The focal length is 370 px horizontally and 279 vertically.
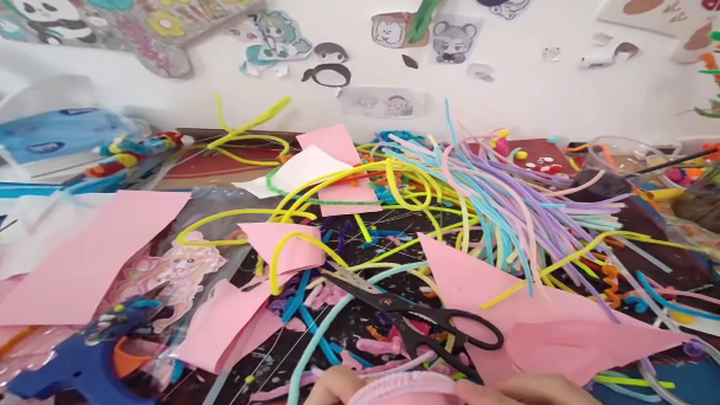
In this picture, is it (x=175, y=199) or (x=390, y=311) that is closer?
(x=390, y=311)

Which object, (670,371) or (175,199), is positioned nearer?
(670,371)

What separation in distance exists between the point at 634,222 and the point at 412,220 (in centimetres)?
29.6

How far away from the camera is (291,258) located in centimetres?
38.9

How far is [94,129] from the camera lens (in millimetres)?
571

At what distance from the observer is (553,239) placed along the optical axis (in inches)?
15.76

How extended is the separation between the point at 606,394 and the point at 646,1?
2.041 feet

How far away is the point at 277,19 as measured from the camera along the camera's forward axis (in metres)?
0.507

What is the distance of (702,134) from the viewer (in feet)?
2.043

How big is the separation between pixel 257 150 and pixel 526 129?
46.2 centimetres

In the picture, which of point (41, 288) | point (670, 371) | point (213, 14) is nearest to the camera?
point (670, 371)

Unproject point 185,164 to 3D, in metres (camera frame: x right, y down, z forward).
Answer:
(-0.256, -0.078, 0.613)

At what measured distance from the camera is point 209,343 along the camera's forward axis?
0.349 m

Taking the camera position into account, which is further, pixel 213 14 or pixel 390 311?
pixel 213 14

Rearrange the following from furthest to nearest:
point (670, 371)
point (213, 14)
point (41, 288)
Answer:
point (213, 14), point (41, 288), point (670, 371)

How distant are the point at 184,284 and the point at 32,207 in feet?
0.785

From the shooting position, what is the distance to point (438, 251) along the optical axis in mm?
391

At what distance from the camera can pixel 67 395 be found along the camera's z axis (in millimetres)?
348

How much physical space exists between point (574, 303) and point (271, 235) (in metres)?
0.324

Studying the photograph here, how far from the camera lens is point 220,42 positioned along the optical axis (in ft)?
1.780

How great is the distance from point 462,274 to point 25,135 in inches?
23.29

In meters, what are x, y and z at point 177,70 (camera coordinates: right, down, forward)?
(-0.255, -0.253, 0.577)

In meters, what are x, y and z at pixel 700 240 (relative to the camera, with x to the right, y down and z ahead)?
(0.463, 0.070, 0.445)
